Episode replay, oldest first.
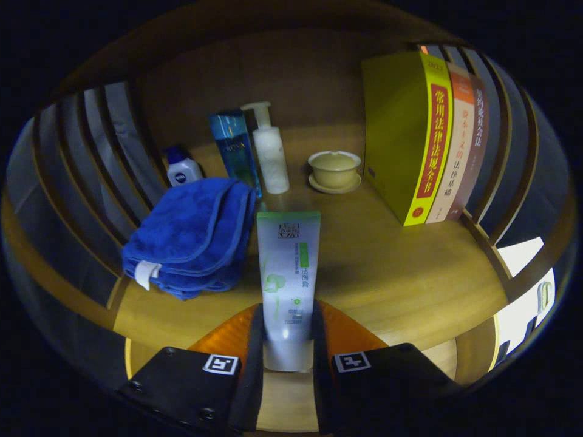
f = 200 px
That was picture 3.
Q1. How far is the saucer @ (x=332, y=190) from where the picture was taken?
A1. 13.0 inches

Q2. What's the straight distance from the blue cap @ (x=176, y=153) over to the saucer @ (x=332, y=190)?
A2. 11.6 inches

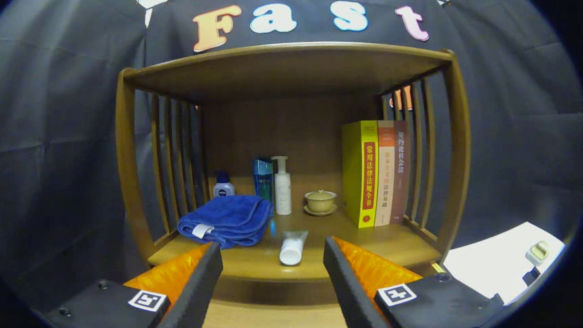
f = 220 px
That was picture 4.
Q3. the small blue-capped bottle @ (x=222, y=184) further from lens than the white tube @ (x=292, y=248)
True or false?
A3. True

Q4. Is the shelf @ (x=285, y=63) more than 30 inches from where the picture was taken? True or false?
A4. False

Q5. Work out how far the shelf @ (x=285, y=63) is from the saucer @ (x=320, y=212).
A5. 17.4 inches

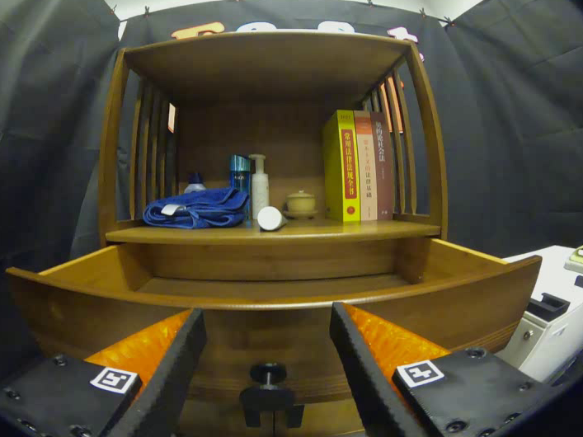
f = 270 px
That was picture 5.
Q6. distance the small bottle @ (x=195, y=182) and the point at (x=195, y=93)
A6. 11.1 inches

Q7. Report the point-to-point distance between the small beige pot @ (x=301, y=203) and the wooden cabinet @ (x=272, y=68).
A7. 14.9 inches

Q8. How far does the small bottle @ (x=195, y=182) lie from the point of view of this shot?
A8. 27.4 inches

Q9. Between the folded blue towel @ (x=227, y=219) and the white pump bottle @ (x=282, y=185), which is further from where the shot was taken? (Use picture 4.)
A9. The white pump bottle

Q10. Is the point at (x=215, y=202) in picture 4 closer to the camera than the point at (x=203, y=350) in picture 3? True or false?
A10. False

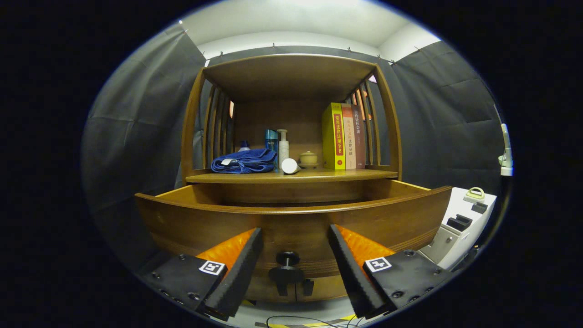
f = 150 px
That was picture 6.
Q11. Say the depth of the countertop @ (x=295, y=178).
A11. 12.6 inches

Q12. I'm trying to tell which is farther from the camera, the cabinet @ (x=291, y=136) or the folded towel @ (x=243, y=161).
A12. The cabinet

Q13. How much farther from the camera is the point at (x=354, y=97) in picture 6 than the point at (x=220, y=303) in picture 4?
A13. 8.7 inches

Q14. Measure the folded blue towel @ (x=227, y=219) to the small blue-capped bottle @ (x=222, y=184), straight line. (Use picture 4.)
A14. 8.3 inches

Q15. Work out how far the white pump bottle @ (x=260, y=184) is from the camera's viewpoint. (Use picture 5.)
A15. 27.5 inches

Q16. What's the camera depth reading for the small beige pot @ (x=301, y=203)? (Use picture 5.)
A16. 26.6 inches

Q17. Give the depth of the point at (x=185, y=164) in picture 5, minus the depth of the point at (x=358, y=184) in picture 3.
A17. 15.9 inches

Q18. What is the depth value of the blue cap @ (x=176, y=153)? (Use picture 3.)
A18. 12.0 inches

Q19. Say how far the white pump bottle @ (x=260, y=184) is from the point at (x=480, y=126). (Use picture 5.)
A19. 49.6 inches

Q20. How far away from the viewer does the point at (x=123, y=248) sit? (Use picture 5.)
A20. 15.7 inches

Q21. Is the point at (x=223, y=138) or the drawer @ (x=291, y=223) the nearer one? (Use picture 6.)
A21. The drawer @ (x=291, y=223)

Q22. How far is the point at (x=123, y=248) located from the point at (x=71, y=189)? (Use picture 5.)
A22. 26.0 inches

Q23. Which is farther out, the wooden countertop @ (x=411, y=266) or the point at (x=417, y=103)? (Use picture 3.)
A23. The wooden countertop @ (x=411, y=266)

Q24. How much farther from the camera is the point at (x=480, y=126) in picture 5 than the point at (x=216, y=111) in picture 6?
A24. 25.1 inches

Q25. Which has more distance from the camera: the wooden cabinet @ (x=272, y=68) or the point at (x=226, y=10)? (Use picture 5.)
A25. The point at (x=226, y=10)

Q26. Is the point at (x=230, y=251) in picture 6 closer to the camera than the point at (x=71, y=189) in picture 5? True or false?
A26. True

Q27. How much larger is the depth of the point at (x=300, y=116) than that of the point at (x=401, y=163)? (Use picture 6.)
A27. 14.2 inches

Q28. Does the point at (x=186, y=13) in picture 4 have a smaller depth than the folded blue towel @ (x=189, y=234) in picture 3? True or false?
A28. False

